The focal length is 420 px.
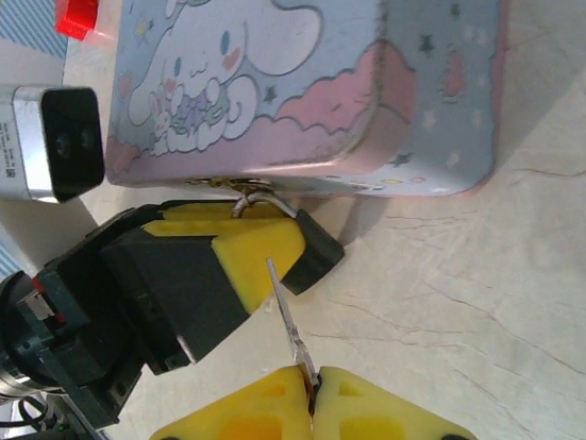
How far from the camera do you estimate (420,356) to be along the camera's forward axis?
0.519ft

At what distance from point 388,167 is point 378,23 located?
1.40 inches

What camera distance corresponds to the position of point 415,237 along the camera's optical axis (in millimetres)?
166

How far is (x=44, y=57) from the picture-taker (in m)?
0.660

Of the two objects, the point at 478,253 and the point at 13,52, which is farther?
the point at 13,52

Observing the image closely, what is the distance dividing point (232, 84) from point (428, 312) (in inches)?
4.28

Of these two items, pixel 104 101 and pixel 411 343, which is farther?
pixel 104 101

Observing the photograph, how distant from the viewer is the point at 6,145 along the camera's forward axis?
0.154m

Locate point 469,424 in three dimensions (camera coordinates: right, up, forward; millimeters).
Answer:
(62, -72, 141)

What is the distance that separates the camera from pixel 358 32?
0.097m

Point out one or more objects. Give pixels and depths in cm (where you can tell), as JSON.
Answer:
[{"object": "key", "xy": [289, 320]}, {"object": "tin", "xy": [288, 73], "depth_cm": 11.4}]

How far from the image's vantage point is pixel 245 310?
164 millimetres

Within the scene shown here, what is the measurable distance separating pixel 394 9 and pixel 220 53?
65 millimetres

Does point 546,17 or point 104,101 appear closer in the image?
point 546,17

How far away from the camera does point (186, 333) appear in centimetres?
16.9

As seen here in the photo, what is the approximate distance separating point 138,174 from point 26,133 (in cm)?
4.3

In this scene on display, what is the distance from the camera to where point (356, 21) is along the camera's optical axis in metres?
0.098

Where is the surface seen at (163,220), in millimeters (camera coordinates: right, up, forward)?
(-58, 0, 189)
